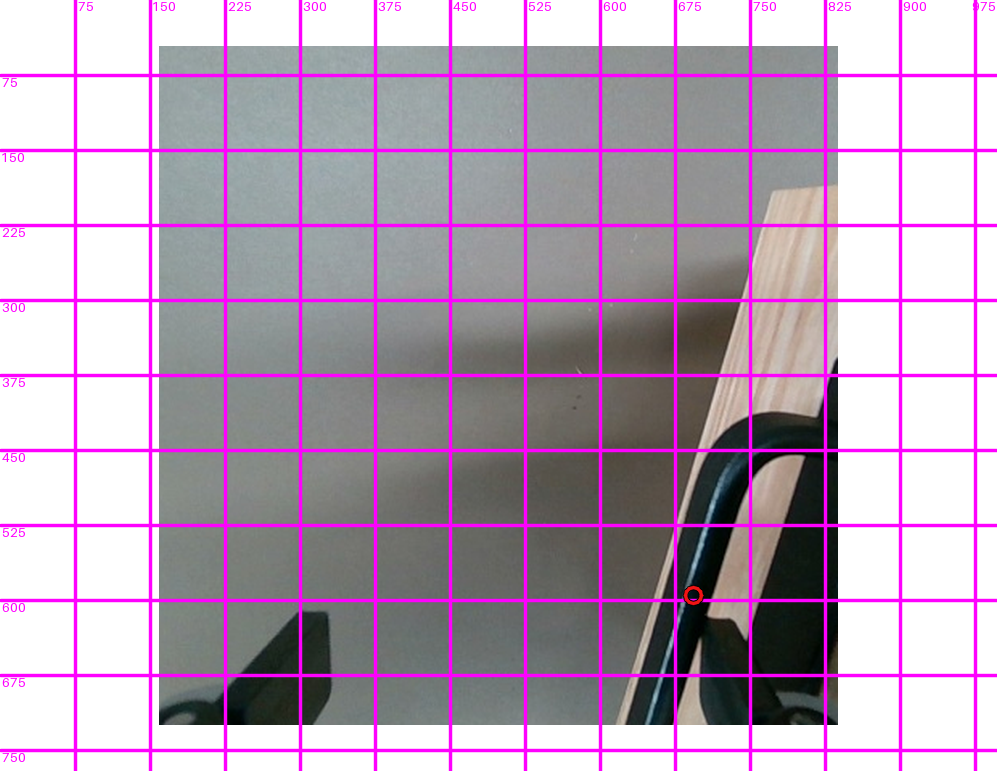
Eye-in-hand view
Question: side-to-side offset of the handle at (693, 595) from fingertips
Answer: Just about 4 centimeters right.

